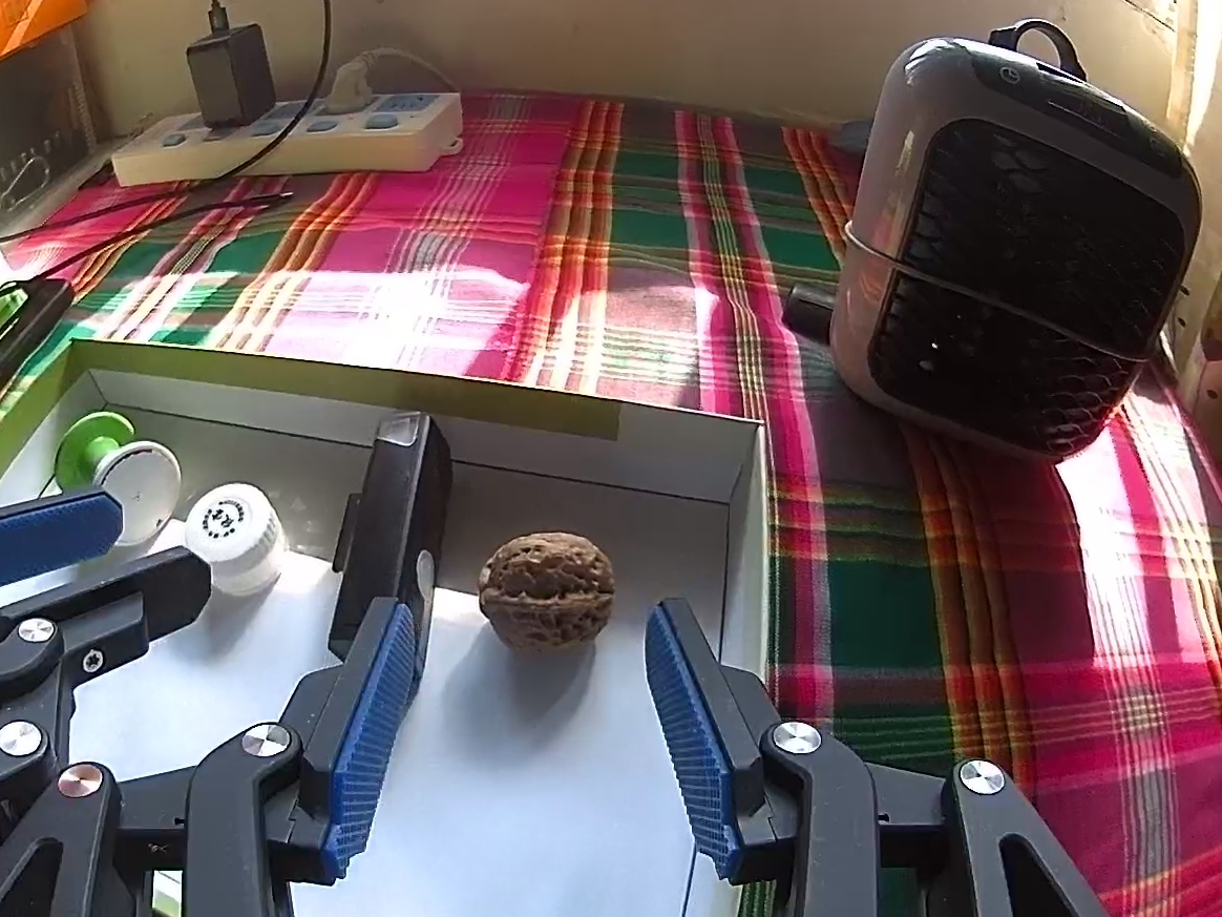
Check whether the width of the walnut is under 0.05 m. Yep.
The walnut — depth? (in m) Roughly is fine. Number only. 0.14
